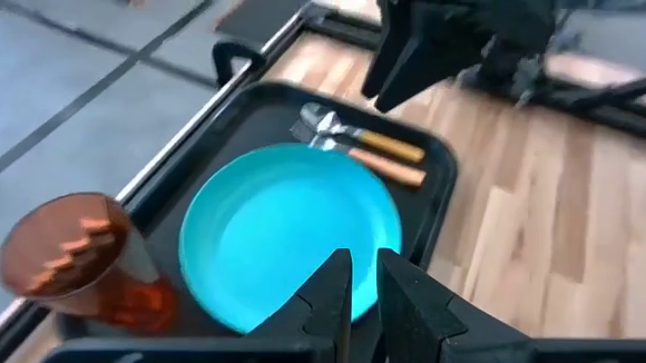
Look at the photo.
Operator: Is the teal round plate seen at <293, 204> inside 20cm of the manipulator's finger tips?
a: Yes b: No
Robot: b: No
Operator: Lateral offset direction of the cup seen at <76, 263> relative to the TCP: left or right?
a: right b: left
Robot: b: left
Operator: please estimate depth for the cup seen at <76, 263>
a: 17.5cm b: 9.9cm c: 31.1cm d: 5.6cm
Robot: c: 31.1cm
